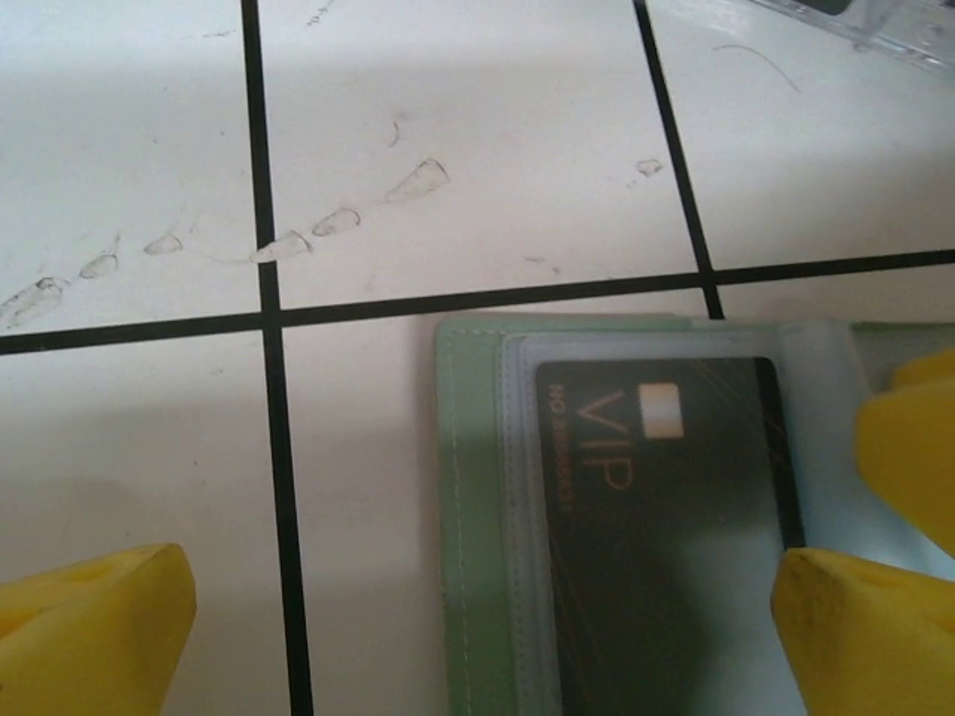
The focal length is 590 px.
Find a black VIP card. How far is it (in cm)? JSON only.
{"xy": [664, 454], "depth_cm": 11.9}
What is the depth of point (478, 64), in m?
0.145
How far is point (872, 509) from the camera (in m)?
0.116
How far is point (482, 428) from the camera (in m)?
0.121
